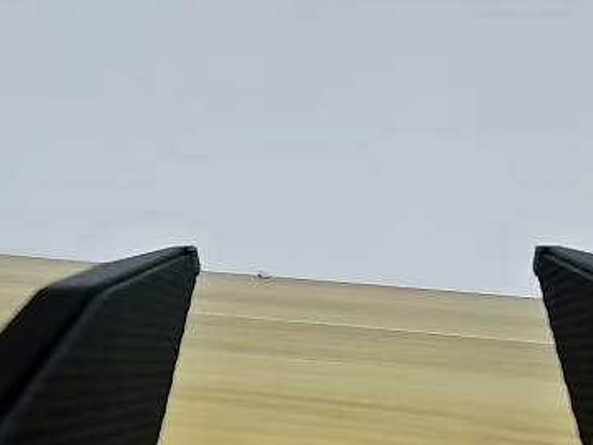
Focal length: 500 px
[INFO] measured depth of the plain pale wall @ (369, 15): 63.3 centimetres
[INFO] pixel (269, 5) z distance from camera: 65.8 centimetres
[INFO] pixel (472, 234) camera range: 67.2 centimetres
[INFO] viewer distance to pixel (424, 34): 62.2 centimetres
